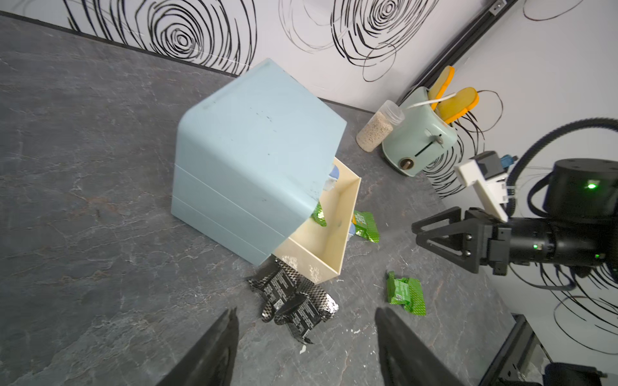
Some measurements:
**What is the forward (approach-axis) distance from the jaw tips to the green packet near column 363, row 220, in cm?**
Roughly 31.5 cm ahead of the tips.

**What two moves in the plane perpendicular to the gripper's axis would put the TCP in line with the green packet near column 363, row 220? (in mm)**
Move the gripper 118 mm right and 159 mm down.

